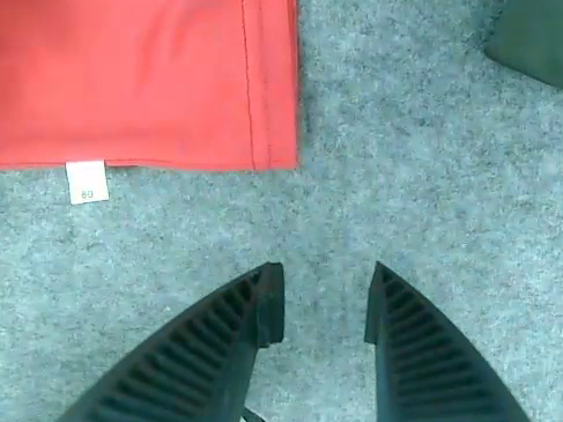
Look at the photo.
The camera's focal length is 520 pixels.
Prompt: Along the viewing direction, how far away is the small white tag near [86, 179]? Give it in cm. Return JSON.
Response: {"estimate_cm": 22.4}

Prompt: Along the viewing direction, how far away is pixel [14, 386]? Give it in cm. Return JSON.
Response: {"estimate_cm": 25.5}

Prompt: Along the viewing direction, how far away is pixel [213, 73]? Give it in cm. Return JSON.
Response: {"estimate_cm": 20.9}

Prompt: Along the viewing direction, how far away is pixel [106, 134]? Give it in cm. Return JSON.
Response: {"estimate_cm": 21.8}

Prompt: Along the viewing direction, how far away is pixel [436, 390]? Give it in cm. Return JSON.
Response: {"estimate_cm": 8.8}

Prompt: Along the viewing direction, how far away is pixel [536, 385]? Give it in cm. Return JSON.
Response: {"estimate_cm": 24.9}

